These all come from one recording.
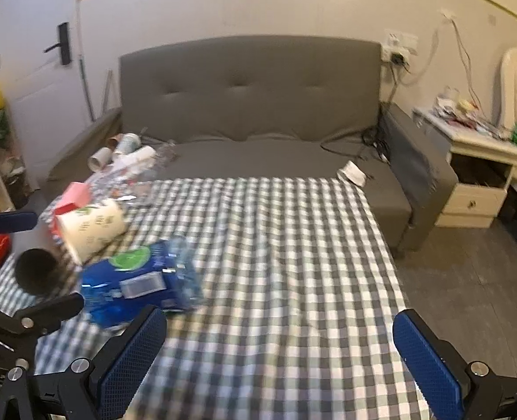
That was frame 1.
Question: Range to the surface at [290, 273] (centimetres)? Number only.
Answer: 28.6

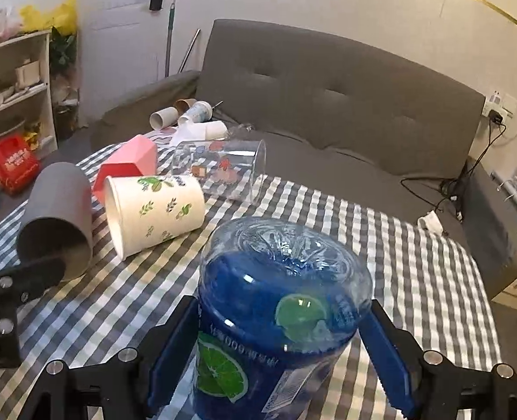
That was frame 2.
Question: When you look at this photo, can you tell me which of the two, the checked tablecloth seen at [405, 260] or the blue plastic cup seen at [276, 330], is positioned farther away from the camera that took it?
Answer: checked tablecloth

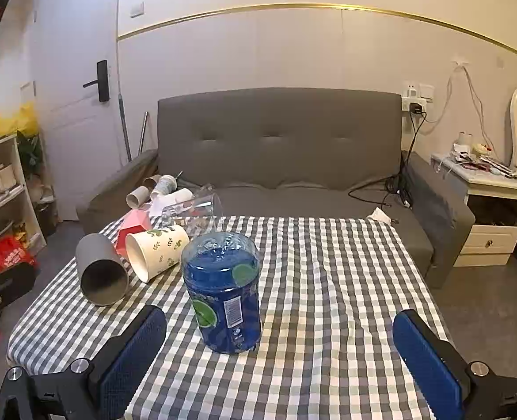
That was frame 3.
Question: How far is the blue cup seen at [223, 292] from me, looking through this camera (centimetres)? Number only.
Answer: 21.4

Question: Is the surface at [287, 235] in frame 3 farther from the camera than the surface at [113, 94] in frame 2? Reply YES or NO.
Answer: NO

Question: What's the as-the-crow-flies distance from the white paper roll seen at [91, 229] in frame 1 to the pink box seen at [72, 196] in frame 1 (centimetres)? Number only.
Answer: 9.5

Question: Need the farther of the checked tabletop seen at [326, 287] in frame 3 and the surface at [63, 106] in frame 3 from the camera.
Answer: surface at [63, 106] in frame 3

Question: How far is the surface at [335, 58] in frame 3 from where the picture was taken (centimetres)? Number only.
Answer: 110.0

